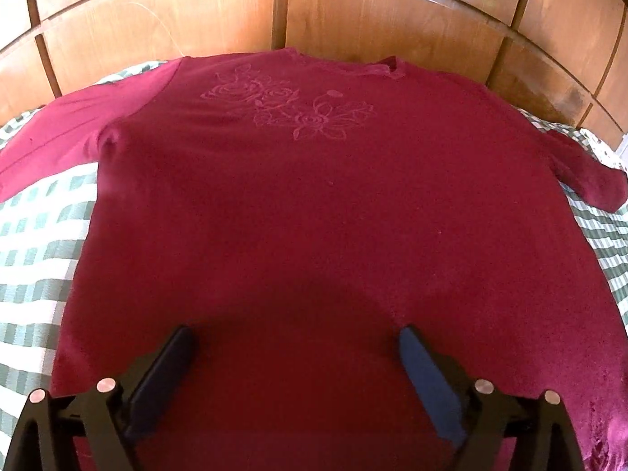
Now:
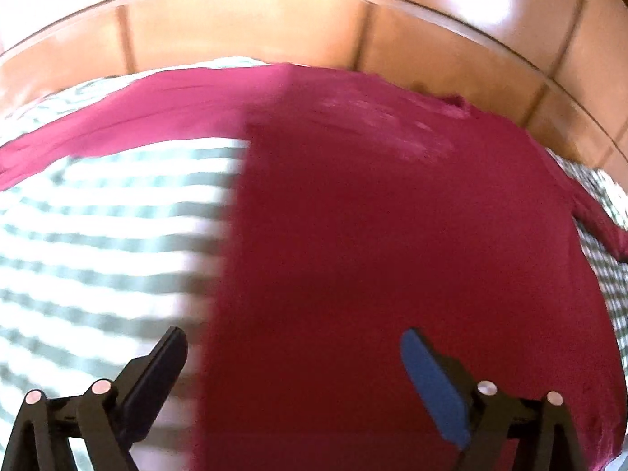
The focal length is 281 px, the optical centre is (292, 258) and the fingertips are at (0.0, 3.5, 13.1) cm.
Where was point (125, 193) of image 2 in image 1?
[18, 238]
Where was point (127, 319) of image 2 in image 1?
[16, 369]
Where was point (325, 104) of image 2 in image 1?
[203, 96]
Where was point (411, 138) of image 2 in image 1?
[315, 113]
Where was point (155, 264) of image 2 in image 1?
[32, 314]
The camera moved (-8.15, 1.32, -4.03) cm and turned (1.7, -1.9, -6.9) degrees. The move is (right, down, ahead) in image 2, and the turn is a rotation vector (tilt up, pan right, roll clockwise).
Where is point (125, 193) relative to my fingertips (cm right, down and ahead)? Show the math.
Same point in image 1: (18, 238)
Lens distortion: too large to triangulate
Depth by eye ≈ 18.8 cm
Right of the camera ≈ -13.1 cm
Down from the camera ≈ -5.1 cm
Offset = (right, down, depth) - fingertips = (-13.1, -5.1, 18.8) - (0.0, 3.5, 13.1) = (-13.1, -8.6, 5.7) cm
Would the fingertips close on that exact spot? no
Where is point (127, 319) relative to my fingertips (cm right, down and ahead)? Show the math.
Same point in image 1: (16, 369)
Lens distortion: too large to triangulate
Depth by eye ≈ 13.8 cm
Right of the camera ≈ -9.4 cm
Down from the camera ≈ 3.5 cm
Offset = (right, down, depth) - fingertips = (-9.4, 3.5, 13.8) - (0.0, 3.5, 13.1) = (-9.4, 0.0, 0.7) cm
Would the fingertips close on that exact spot? no
